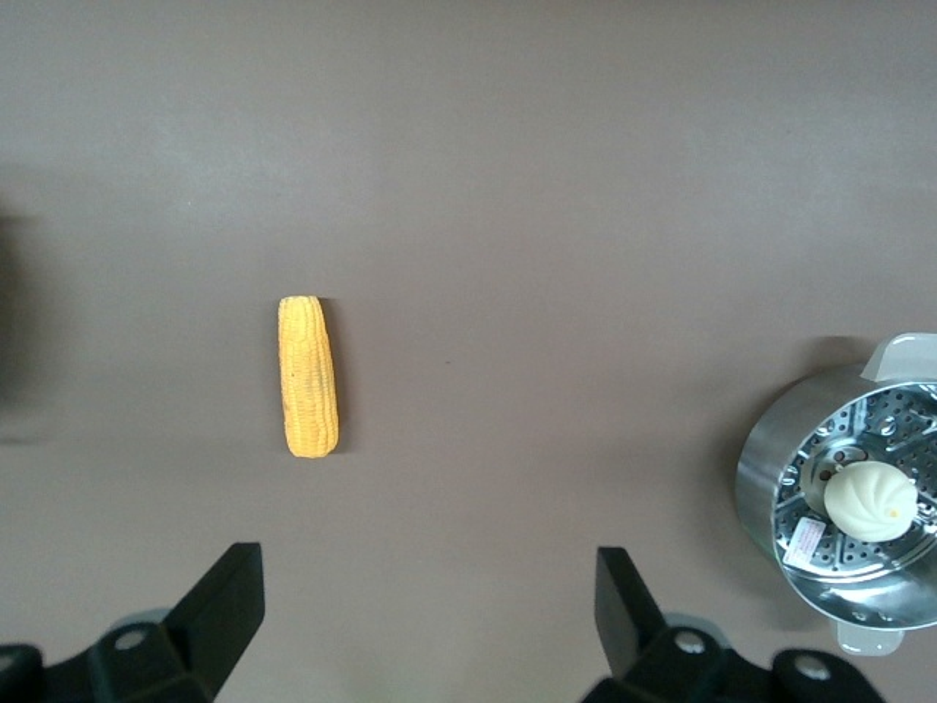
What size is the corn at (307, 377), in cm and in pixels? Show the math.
True size ≈ 15.4 cm
Opposite edges: (300, 295), (314, 457)
Size in the image = √((314 - 300)² + (457 - 295)²) = 163 px
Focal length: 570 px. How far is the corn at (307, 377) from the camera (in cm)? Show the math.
Distance = focal length × true size / size in the image = 570 × 15.4 / 163 = 53.9 cm
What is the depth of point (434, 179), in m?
0.53
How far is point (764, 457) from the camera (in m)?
0.53
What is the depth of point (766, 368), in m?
0.56
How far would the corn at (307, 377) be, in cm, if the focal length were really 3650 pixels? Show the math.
Distance = focal length × true size / size in the image = 3650 × 15.4 / 163 = 344.8 cm
